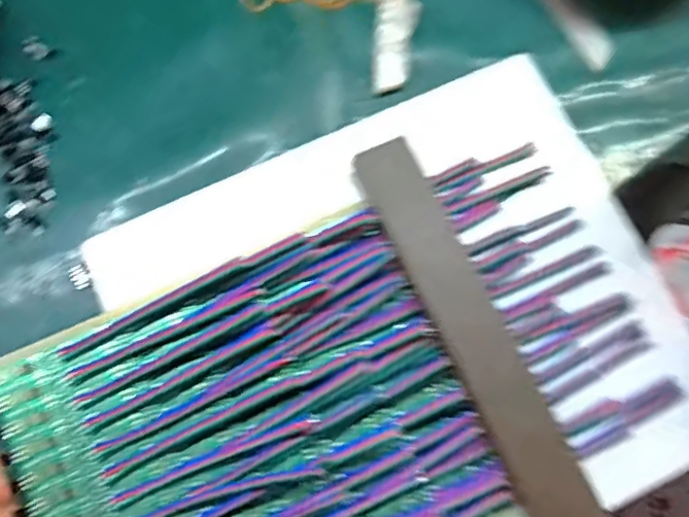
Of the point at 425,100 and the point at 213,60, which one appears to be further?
the point at 213,60

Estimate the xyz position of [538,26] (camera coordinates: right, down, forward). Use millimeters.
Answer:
(120, -145, 388)

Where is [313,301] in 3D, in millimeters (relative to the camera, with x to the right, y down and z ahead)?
(-15, 20, 300)

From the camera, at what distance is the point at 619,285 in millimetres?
314

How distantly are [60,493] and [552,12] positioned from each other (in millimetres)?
379

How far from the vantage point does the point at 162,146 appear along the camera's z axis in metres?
0.364

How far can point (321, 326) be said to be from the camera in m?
0.299

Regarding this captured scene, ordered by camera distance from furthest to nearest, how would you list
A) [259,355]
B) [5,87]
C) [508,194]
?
[5,87]
[508,194]
[259,355]

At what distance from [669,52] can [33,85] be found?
0.383m

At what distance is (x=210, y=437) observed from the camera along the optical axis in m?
0.290

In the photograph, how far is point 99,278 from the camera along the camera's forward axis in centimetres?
31.1

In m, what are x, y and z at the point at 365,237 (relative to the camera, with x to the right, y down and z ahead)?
(0.010, -0.011, 0.307)

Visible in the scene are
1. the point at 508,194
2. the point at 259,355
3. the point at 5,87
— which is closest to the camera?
the point at 259,355

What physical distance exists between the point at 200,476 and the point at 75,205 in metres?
0.166

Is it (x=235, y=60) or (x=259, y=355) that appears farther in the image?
(x=235, y=60)

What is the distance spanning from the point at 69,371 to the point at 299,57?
21.8cm

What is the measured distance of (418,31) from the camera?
379 mm

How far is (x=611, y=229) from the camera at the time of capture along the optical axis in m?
0.323

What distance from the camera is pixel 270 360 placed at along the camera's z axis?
295mm

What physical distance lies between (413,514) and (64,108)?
0.961 feet

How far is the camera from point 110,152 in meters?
0.360

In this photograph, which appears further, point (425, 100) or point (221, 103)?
point (221, 103)

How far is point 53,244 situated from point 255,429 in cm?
15.7
